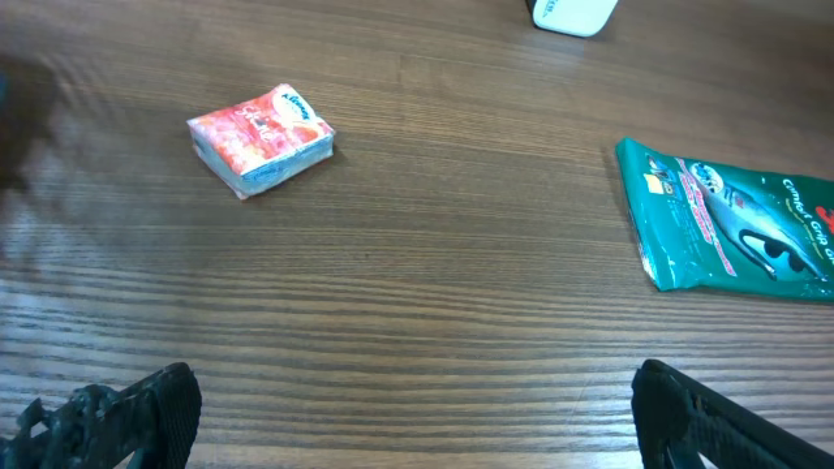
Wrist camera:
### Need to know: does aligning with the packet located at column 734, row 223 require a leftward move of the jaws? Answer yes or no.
No

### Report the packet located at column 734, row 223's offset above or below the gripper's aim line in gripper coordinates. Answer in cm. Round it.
Down 7 centimetres

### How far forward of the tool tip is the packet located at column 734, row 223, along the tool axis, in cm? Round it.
About 25 centimetres

